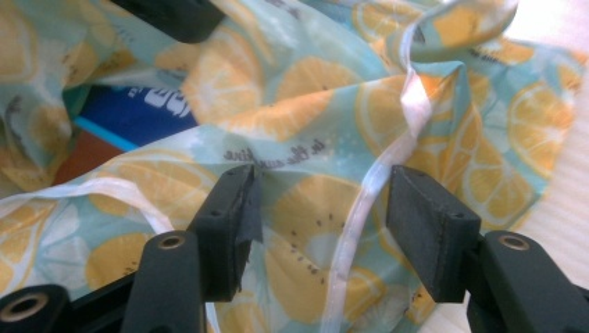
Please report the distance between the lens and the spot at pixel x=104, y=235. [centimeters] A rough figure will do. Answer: Around 10 cm.
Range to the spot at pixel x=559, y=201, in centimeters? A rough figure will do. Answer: Around 17 cm.
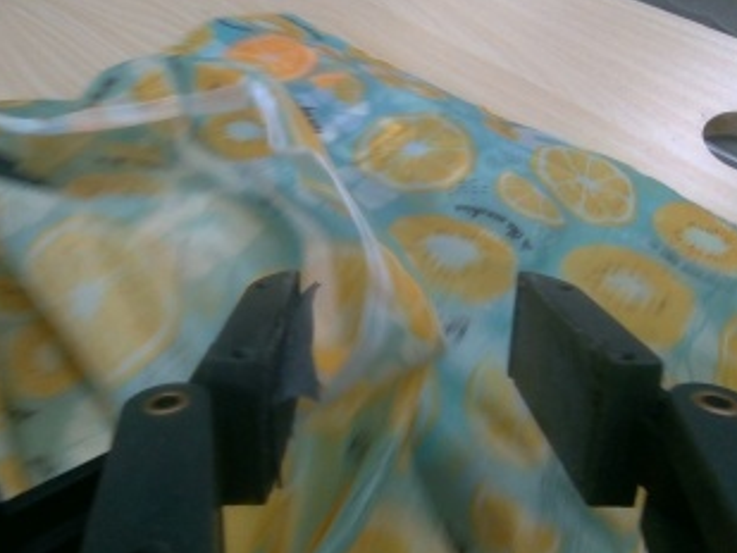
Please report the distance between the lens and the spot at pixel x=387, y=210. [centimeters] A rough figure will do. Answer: Around 21 cm.
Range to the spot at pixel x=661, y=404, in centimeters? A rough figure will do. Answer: Around 7 cm.
